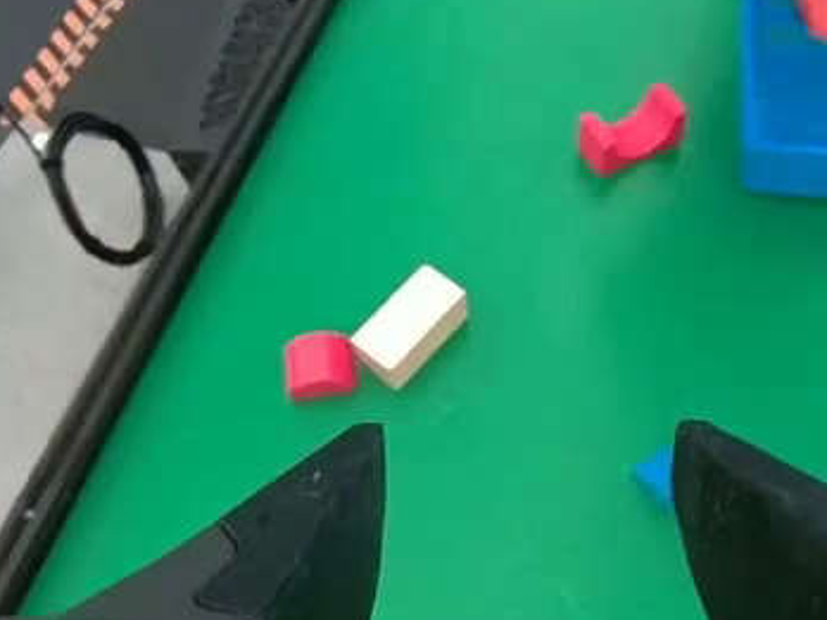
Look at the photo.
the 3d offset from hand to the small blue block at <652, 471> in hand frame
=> 3.1 inches right, then 5.7 inches down, then 9.6 inches forward
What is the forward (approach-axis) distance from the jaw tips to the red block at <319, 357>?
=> 11.3 inches
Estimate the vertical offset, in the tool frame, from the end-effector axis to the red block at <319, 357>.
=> 4.0 inches down
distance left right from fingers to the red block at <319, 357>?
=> 3.7 inches left
